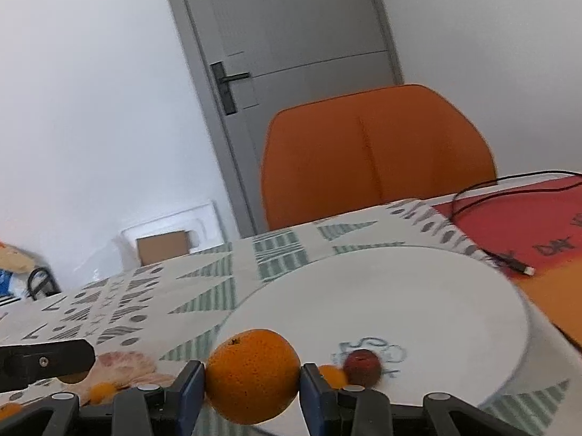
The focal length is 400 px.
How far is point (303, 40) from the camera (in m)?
1.45
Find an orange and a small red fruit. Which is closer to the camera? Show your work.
Orange: pixel (253, 371), depth: about 12.4 cm
Small red fruit: pixel (362, 366), depth: about 22.5 cm
Compare the depths: 12.4 < 22.5
Answer: orange
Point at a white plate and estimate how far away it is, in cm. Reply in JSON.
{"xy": [445, 323], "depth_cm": 25.1}
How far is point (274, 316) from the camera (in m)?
0.30
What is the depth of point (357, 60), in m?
1.48
